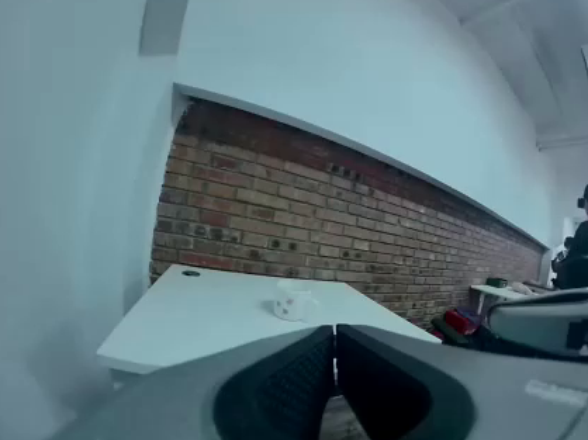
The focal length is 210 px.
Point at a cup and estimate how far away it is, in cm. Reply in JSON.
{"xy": [296, 304], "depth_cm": 53.9}
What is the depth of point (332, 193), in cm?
102.9
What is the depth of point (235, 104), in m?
0.720
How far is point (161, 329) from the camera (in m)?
0.347
